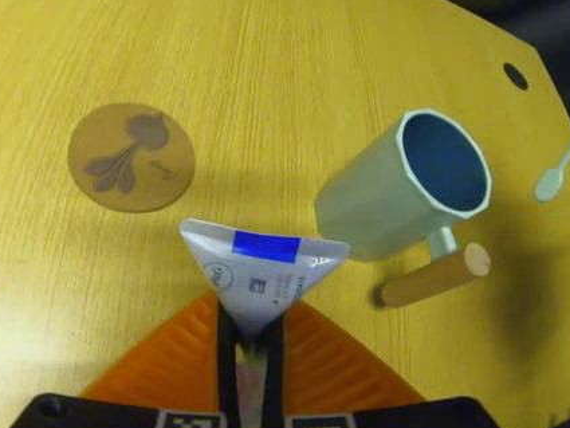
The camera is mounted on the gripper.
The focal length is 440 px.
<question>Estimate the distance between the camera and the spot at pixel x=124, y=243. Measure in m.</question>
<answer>Around 0.243 metres</answer>
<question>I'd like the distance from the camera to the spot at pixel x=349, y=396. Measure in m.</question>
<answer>Around 0.093 metres</answer>
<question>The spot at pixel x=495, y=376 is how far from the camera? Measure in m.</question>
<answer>Around 0.315 metres</answer>
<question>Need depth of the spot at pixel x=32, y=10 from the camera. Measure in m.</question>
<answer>Around 0.262 metres</answer>
